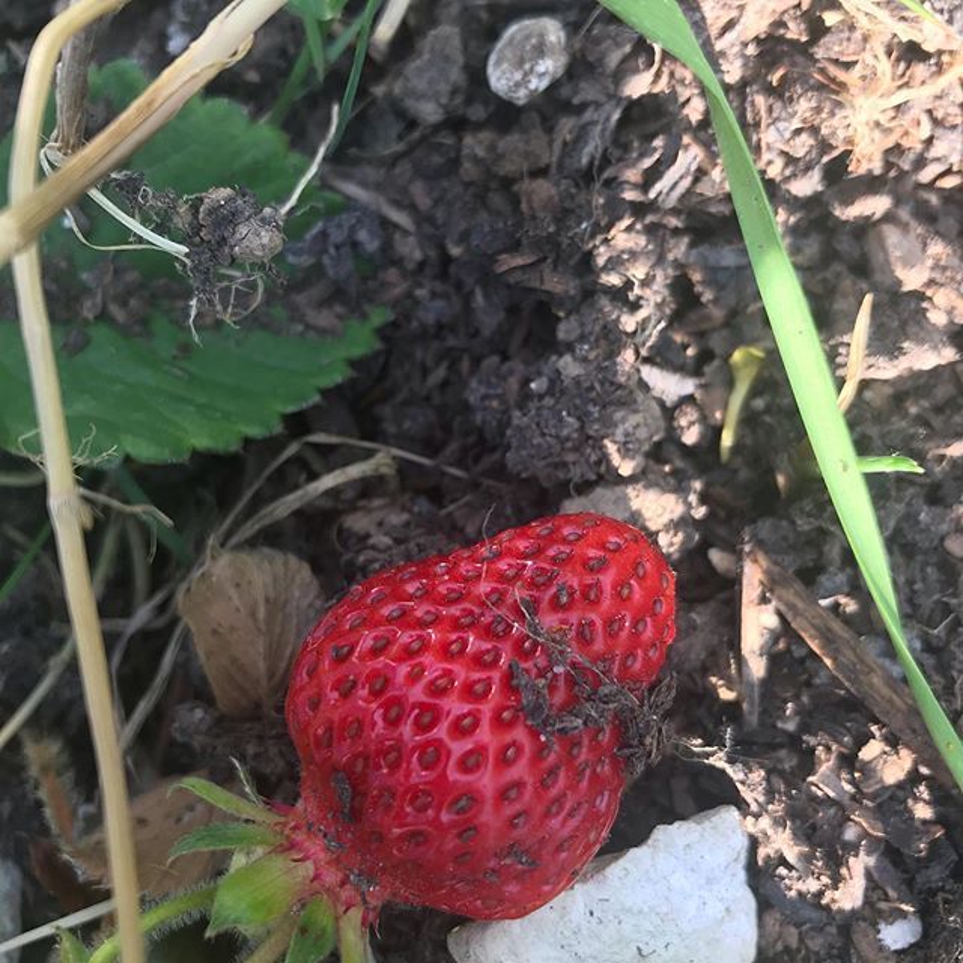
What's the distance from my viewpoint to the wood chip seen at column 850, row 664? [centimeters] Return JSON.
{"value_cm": 15.2}
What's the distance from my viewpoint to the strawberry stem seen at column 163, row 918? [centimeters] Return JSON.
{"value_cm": 13.5}
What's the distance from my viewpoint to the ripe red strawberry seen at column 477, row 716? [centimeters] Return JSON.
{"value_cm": 13.4}
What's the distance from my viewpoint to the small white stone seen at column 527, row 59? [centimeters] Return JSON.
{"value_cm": 15.9}
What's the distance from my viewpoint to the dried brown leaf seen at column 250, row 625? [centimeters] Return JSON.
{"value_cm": 15.9}
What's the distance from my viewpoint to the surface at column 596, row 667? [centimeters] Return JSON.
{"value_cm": 13.7}
